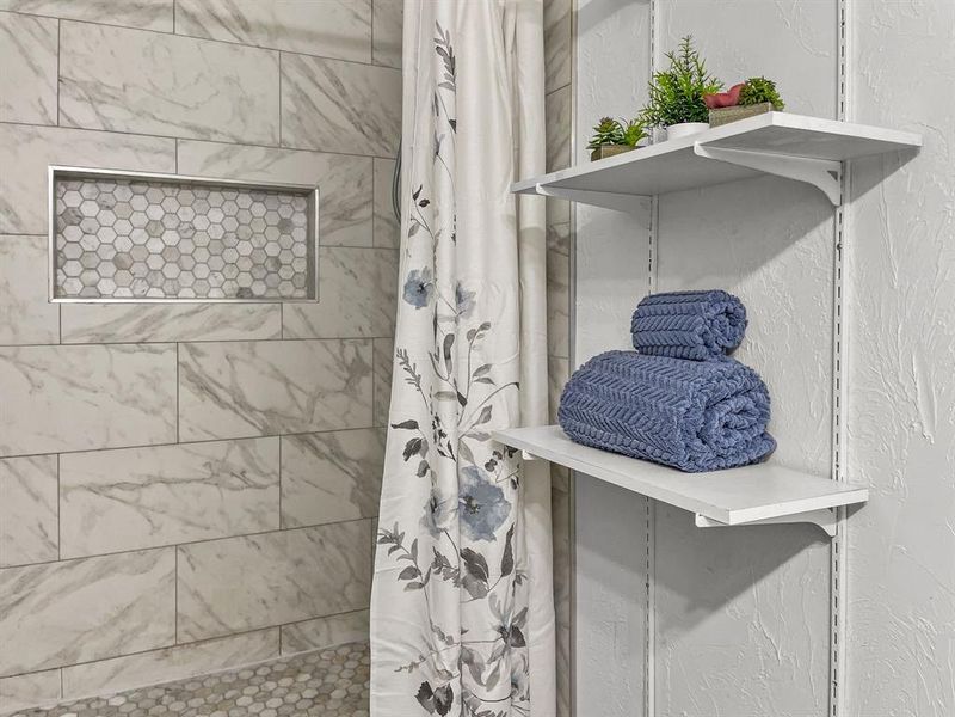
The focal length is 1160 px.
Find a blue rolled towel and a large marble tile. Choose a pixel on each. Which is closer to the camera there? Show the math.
Blue rolled towel: at (670, 409), depth ≈ 187.9 cm
Large marble tile: at (167, 84), depth ≈ 298.4 cm
Comparison: 187.9 < 298.4
Closer: blue rolled towel
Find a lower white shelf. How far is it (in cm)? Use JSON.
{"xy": [698, 490], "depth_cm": 180.1}
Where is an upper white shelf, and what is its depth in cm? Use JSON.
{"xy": [726, 159], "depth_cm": 177.9}
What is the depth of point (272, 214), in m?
3.193
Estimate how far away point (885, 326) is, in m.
1.799
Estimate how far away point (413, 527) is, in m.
2.420
